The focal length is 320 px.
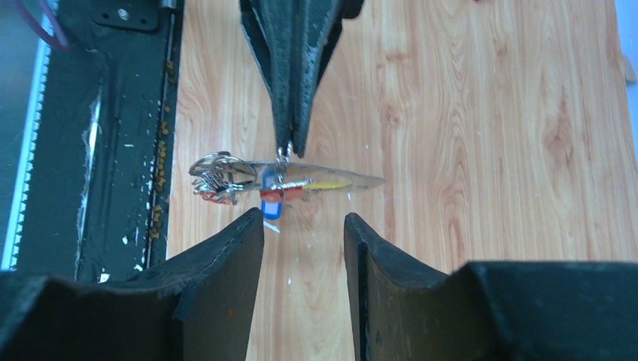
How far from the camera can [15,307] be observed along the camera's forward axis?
0.105ft

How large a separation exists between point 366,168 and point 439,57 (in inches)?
8.08

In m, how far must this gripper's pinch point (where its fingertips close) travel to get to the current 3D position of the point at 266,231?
0.240

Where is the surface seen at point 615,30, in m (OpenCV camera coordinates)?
(0.517, -0.256, 0.554)

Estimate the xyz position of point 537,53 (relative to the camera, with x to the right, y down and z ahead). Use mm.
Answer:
(354, -199, 510)

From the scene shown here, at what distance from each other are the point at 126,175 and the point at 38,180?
83 millimetres

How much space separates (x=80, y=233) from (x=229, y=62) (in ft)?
0.831

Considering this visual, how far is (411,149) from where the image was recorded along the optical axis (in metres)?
0.437

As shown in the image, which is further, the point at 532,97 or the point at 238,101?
the point at 532,97

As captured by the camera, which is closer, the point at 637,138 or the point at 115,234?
the point at 115,234

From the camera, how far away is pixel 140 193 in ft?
1.171

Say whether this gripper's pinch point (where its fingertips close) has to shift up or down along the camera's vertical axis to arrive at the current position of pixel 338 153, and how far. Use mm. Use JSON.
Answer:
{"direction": "up", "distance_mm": 50}

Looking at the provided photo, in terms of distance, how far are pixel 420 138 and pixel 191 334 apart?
1.389ft

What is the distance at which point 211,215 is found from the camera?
1.210ft

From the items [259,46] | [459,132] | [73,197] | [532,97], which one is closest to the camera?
[259,46]

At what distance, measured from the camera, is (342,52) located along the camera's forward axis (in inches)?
17.13

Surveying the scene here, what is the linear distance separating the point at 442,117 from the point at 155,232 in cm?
39.8

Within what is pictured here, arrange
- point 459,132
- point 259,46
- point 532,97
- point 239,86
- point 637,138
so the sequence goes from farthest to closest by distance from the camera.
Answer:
point 637,138, point 532,97, point 459,132, point 239,86, point 259,46

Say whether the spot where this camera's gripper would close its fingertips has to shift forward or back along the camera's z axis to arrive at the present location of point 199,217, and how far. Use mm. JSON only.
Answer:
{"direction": "forward", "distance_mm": 217}

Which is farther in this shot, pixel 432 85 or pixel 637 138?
pixel 637 138

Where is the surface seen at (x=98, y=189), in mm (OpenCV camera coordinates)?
(-235, 12, 347)

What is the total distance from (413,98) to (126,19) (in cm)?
37.2

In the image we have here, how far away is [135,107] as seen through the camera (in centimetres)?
36.8

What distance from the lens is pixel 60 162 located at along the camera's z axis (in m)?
0.340

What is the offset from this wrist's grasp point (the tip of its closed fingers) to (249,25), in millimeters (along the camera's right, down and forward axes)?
(-26, -91, 4)

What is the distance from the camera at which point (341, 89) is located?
1.400 ft

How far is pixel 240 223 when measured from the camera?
0.422 ft
